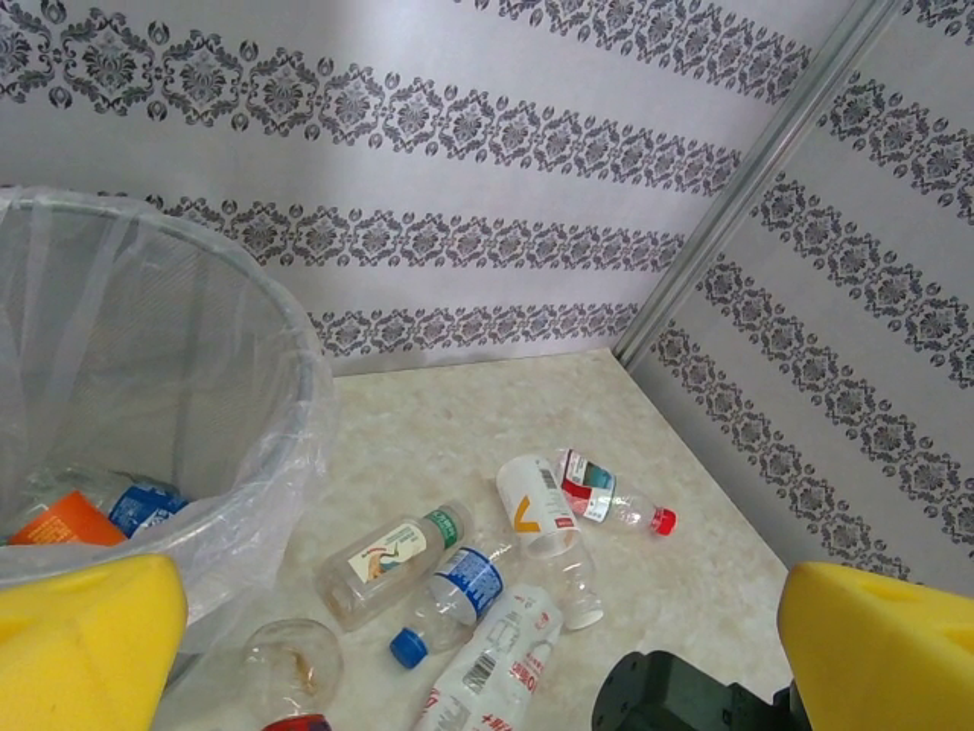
Query: My fingers vs the bag-lined bin seen at [291, 396]: how far apart, left to right (mm)?
Result: left: 107 mm
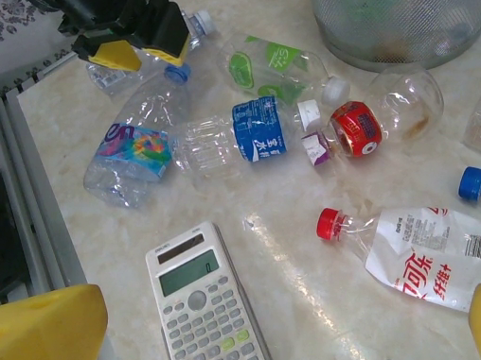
Query: My fingers vs the crushed red-capped bottle seen at [437, 248]: how far apart, left to right (mm)?
Result: right: 128 mm
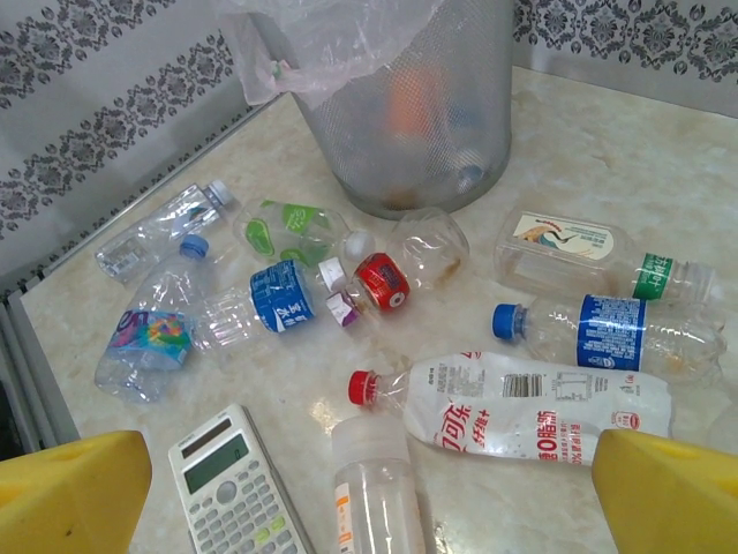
Query: My fingers vs the bin seen at [405, 115]: how far apart, left to right (mm)?
Result: right: 32 mm
